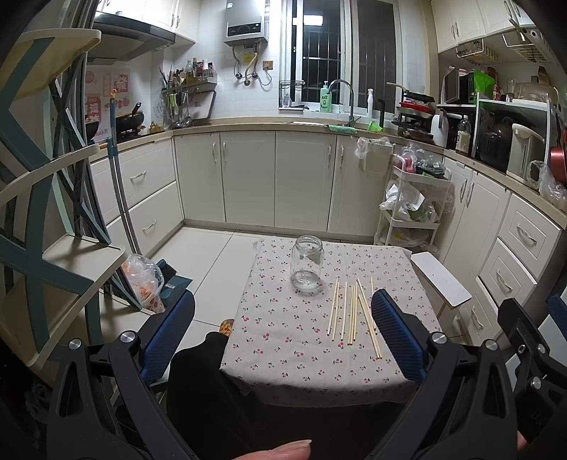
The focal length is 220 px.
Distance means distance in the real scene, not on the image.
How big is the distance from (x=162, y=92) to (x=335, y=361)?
221.5 cm

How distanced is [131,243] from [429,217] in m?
1.52

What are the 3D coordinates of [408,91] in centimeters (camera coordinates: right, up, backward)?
(97.5, 106.8, -121.2)

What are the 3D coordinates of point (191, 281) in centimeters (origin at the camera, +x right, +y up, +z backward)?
(-51.7, -29.2, -114.8)

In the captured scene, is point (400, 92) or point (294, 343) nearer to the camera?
point (294, 343)

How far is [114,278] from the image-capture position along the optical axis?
336 millimetres

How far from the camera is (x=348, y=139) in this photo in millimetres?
1170

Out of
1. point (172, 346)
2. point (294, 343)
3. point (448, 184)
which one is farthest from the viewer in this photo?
point (448, 184)

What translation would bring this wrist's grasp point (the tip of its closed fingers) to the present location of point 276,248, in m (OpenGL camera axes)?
(-0.016, -0.025, -0.581)

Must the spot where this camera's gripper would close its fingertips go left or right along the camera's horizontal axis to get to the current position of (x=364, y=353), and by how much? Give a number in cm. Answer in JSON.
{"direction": "right", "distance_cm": 17.0}

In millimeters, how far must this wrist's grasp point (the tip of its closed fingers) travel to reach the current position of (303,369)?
318

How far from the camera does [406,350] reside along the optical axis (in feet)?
0.22

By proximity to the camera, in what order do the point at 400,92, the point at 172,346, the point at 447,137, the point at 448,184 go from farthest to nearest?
the point at 400,92, the point at 447,137, the point at 448,184, the point at 172,346

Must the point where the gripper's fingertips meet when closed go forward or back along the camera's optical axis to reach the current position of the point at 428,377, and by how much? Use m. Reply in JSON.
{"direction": "back", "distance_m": 0.086}

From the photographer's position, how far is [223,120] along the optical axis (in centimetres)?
165.7

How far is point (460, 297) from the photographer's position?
26.61 inches

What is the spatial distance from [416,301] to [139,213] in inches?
55.13

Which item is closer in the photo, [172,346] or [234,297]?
[172,346]

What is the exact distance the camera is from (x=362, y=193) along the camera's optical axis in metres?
1.31

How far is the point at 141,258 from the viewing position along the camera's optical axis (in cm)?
65.1

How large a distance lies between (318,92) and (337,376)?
6.403ft

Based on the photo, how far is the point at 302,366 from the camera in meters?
0.36

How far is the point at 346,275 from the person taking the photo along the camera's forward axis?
604 mm

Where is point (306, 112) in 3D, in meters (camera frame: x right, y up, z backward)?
(0.203, 0.976, -1.618)

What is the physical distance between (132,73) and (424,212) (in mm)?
2418

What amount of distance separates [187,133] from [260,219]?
813mm

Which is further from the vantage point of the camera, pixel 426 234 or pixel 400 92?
pixel 400 92
